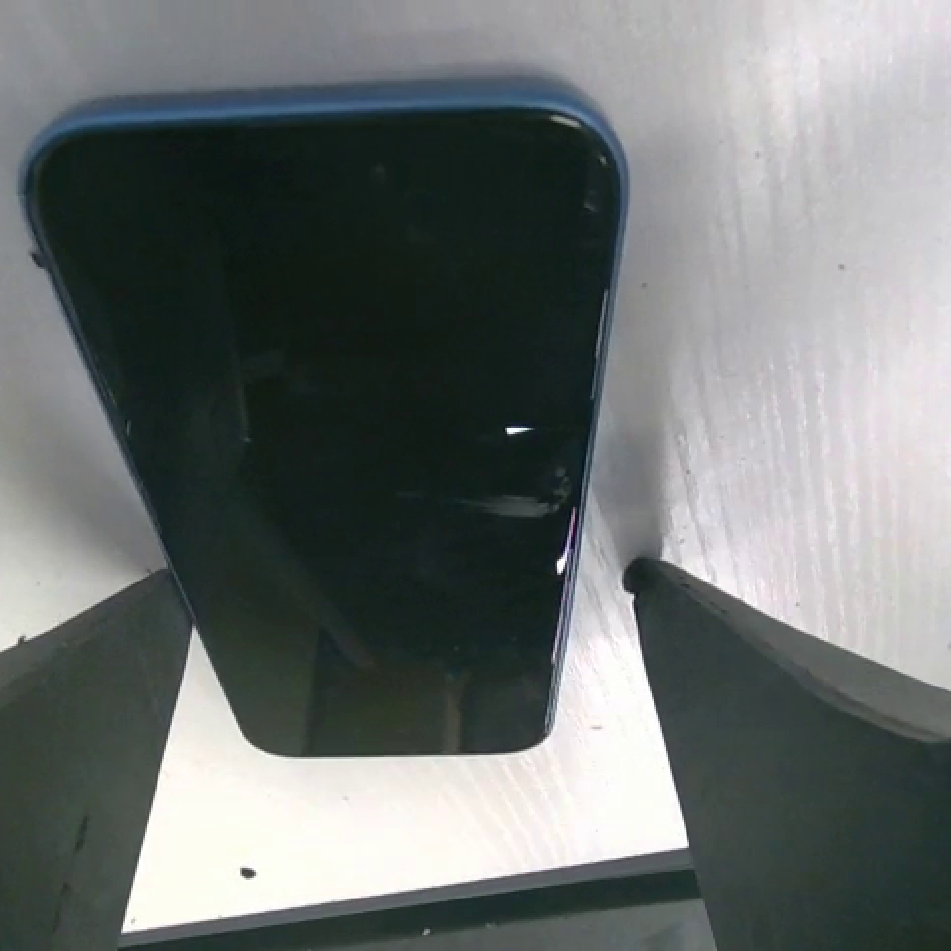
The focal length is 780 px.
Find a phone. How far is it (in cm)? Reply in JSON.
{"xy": [333, 296], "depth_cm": 9.8}
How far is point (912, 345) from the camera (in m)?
0.11
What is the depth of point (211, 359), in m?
0.10
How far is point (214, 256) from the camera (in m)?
0.09
